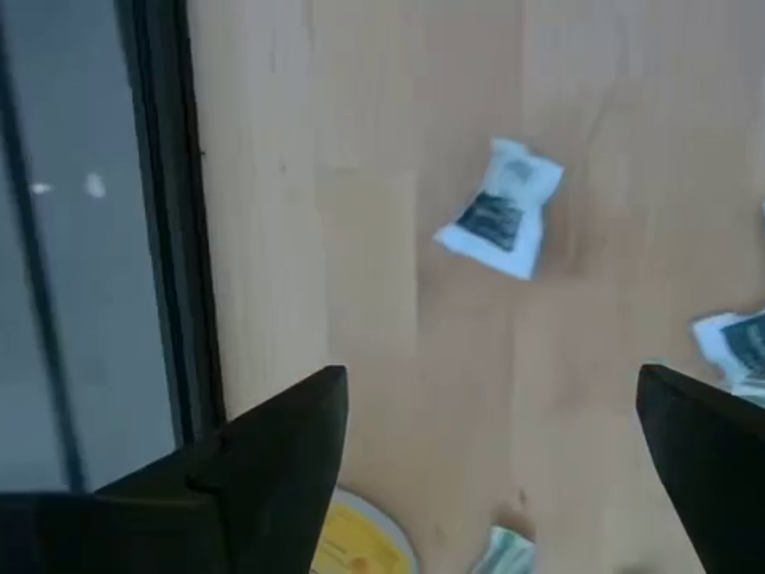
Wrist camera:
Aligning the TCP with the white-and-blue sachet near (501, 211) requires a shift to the right.
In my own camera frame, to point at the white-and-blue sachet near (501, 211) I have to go up.
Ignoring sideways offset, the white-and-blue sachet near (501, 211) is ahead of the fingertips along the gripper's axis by 12.5 cm.
